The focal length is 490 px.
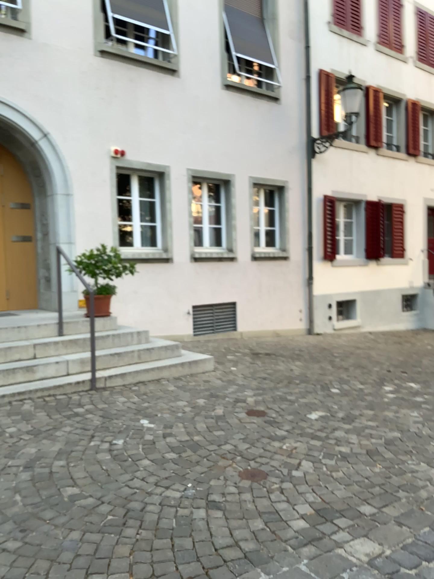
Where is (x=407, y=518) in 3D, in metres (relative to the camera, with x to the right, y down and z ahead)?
(1.06, 1.30, 2.69)

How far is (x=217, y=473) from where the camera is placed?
3.17m

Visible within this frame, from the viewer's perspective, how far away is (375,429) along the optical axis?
390cm

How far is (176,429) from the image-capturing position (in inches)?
153

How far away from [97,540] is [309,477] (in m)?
1.42

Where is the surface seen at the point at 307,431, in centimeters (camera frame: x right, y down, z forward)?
(73, 119, 388)

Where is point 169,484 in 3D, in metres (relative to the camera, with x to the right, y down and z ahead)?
(-0.29, 1.24, 2.99)

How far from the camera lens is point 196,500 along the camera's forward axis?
2801 mm

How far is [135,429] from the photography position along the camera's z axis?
389cm

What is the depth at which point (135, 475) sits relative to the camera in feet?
10.1

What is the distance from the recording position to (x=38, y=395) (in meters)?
4.78

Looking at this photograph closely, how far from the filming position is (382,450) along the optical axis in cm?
364

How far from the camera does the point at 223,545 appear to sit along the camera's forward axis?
7.93ft

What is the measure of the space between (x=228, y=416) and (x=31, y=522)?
2.00m

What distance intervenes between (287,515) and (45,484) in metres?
1.45
